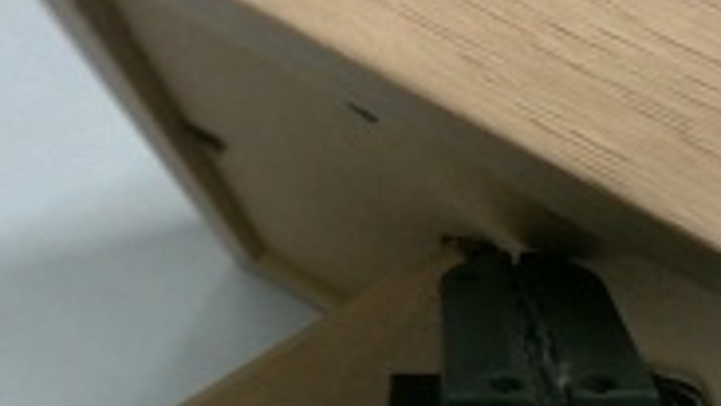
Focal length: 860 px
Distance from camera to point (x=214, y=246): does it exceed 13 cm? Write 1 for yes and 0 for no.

1

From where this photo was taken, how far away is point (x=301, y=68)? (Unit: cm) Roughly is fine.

10 cm

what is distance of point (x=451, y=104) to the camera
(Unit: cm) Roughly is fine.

8 cm

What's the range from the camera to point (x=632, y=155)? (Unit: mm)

75 mm

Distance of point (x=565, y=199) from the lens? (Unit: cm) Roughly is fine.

8 cm

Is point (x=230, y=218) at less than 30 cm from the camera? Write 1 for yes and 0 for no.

1

